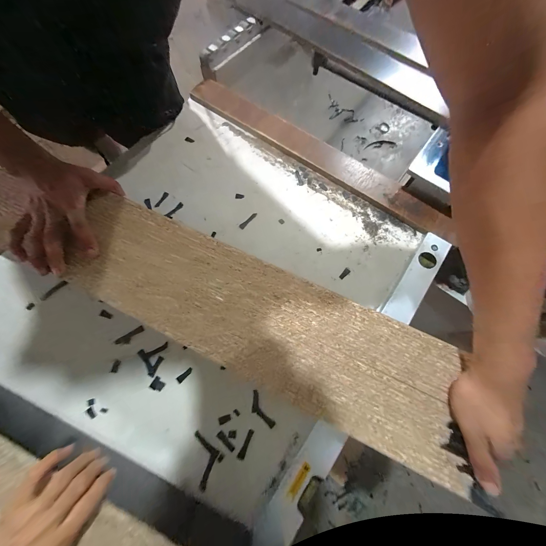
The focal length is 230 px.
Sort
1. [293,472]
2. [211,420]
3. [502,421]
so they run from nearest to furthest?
1. [502,421]
2. [293,472]
3. [211,420]

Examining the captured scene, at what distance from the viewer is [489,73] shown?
213 mm

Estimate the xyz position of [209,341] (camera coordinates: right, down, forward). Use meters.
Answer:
(-0.088, 0.095, 0.324)

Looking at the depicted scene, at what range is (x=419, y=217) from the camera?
46.5cm

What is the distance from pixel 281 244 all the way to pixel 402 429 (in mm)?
341

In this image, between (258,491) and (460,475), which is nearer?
(460,475)

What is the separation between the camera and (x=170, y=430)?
0.372m

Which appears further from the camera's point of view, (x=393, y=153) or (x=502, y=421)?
(x=393, y=153)

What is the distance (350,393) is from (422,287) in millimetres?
247

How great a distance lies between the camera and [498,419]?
244mm

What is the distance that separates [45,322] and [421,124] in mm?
2115

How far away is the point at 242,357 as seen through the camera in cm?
31.5

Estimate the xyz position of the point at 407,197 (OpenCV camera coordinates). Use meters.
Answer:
(0.278, -0.155, 0.484)

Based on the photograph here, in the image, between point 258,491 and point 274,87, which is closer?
point 258,491

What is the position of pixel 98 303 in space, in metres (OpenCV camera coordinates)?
(-0.325, 0.058, 0.433)

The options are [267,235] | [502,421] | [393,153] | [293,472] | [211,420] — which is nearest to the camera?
[502,421]

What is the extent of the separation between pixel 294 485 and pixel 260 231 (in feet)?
1.386

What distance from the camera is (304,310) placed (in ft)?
1.090

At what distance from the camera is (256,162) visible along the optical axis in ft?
1.760

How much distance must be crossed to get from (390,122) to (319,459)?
1966mm

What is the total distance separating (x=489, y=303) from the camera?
24.7cm

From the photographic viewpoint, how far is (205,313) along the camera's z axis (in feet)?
1.103

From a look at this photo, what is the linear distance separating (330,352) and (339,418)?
77 mm
